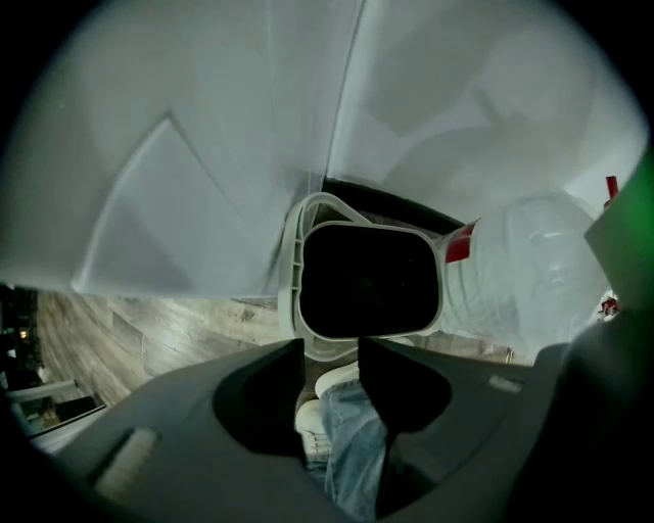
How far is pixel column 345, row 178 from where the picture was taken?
33.7 centimetres
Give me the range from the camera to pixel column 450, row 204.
33.6 centimetres
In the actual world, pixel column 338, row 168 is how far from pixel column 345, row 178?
3.3 centimetres
